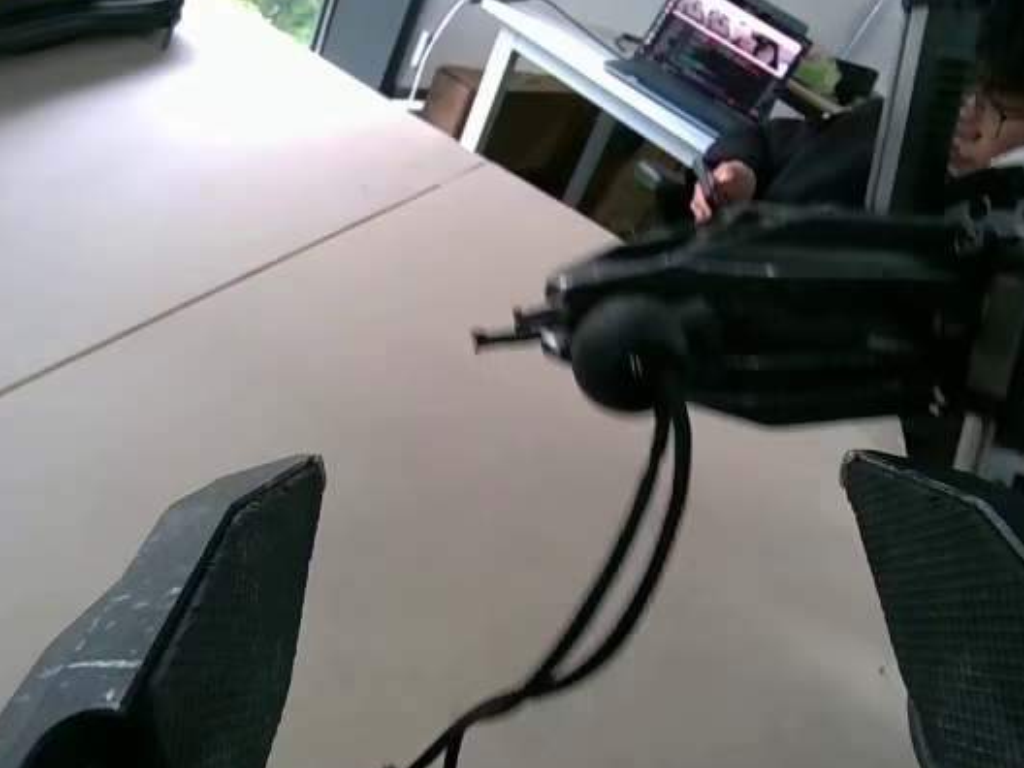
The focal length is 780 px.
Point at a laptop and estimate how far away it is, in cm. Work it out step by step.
Location: (718, 53)
Edge pixels: (656, 17), (781, 92)
Size in the image = √((781 - 656)² + (92 - 17)²) = 146 px
Real size ≈ 29.4 cm
Distance from the camera = focal length · real size / size in the image = 780 · 29.4 / 146 = 157.1 cm
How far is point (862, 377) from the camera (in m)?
0.141
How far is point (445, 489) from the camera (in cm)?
30.1
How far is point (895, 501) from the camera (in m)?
0.091
